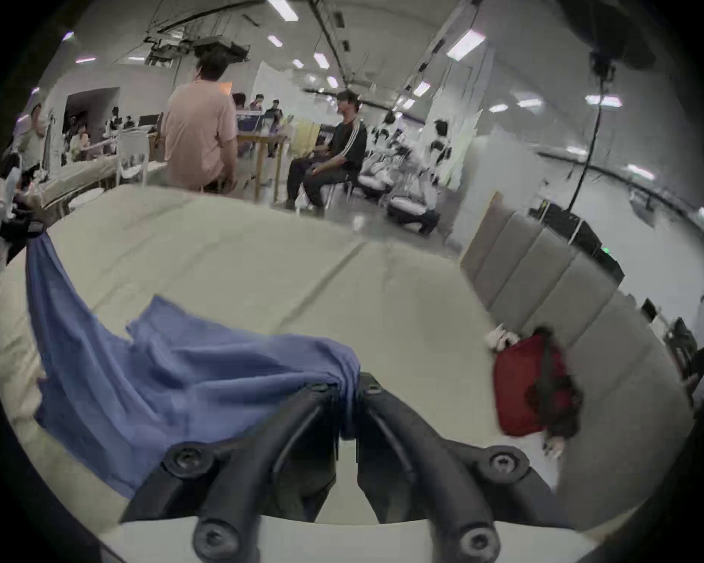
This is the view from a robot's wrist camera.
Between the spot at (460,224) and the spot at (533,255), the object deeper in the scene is the spot at (460,224).
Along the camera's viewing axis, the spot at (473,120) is 237 cm out.
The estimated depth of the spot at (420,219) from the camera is 255 cm.
